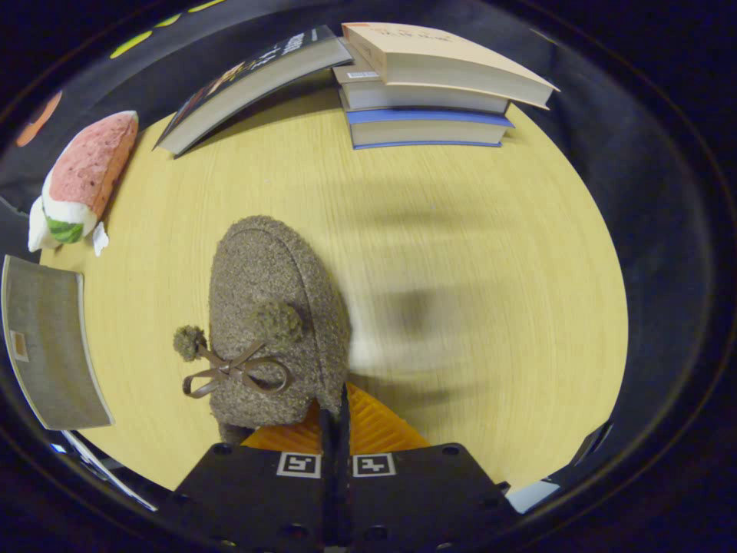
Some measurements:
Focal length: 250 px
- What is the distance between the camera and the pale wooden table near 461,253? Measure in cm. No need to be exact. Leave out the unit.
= 18
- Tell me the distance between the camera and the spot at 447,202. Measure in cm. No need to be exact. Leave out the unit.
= 19
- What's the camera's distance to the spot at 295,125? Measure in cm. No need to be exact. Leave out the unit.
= 22
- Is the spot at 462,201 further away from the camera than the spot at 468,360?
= Yes.
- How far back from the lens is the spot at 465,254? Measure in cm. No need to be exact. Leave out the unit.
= 18
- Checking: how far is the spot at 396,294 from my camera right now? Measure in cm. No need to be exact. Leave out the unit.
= 17
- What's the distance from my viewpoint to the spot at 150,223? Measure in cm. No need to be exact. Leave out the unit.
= 20
